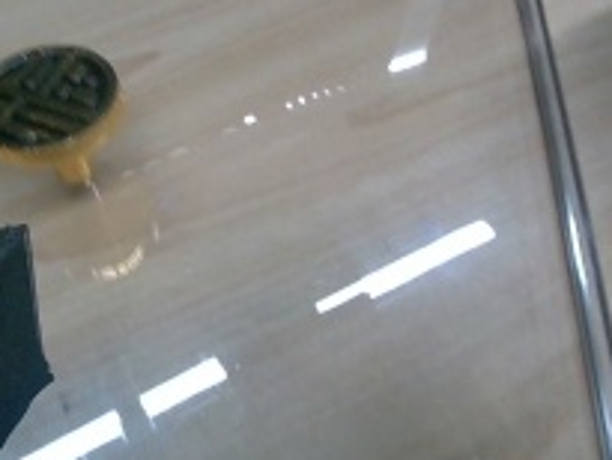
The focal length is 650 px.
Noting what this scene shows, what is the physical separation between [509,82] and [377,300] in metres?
0.083

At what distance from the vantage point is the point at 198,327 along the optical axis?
145 millimetres

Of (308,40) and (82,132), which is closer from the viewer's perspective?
(82,132)

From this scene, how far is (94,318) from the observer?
146mm

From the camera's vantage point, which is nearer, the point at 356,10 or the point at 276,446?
the point at 276,446

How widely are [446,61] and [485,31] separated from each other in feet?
0.062

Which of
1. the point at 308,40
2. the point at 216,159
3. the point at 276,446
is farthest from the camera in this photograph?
the point at 308,40

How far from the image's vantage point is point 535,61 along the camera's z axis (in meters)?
0.195

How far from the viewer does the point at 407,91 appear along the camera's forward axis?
0.188 m

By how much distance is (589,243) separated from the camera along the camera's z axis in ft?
0.522

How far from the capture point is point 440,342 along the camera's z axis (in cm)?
14.4

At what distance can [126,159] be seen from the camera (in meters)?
0.172

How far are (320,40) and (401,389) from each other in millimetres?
112

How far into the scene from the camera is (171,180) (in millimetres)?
168

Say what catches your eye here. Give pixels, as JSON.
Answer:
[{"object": "glass lid", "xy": [237, 249]}]

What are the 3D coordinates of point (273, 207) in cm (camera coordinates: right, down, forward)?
(-0.9, -0.6, 16.4)

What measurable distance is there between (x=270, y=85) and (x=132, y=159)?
4.6cm

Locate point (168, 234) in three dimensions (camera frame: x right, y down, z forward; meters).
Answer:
(-0.034, 0.001, 0.159)
